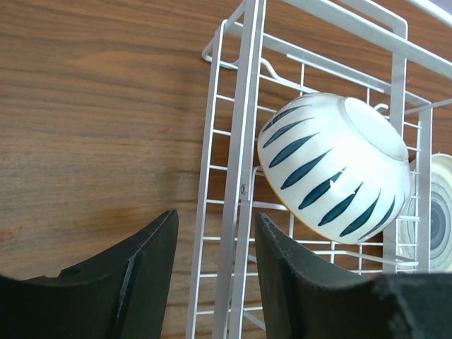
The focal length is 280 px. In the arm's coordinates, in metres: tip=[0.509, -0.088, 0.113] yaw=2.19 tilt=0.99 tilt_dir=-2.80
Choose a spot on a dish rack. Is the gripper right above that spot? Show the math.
Dish rack: pixel (231, 236)
Spot straight below the gripper: (215, 217)
Error right in the picture ≈ 0.007 m
Error up in the picture ≈ -0.010 m
Picture right, in the arm's axes = (cos(yaw), sin(yaw)) = (cos(2.19), sin(2.19)) = (-0.580, 0.814)
Picture up, in the arm's axes = (-sin(yaw), cos(yaw)) = (-0.814, -0.580)
Move = error right × picture right + error up × picture up = 0.007 × (-0.580, 0.814) + (-0.010) × (-0.814, -0.580) = (0.004, 0.011) m
Goal = tip + move = (0.509, -0.088) + (0.004, 0.011) = (0.513, -0.077) m
Distance to move = √(0.004² + 0.011²) = 0.012 m
Lined up (within 0.02 m)? 0.012 < 0.02, so yes
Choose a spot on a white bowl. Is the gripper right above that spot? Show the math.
White bowl: pixel (333, 158)
Spot straight below the gripper: (215, 217)
Error right in the picture ≈ 0.058 m
Error up in the picture ≈ 0.032 m
Picture right, in the arm's axes = (cos(yaw), sin(yaw)) = (cos(2.19), sin(2.19)) = (-0.580, 0.814)
Picture up, in the arm's axes = (-sin(yaw), cos(yaw)) = (-0.814, -0.580)
Move = error right × picture right + error up × picture up = 0.058 × (-0.580, 0.814) + 0.032 × (-0.814, -0.580) = (-0.060, 0.029) m
Goal = tip + move = (0.509, -0.088) + (-0.060, 0.029) = (0.449, -0.059) m
Distance to move = √((-0.060)² + 0.029²) = 0.067 m
Lined up (within 0.02 m)? 0.067 ≥ 0.02, so no
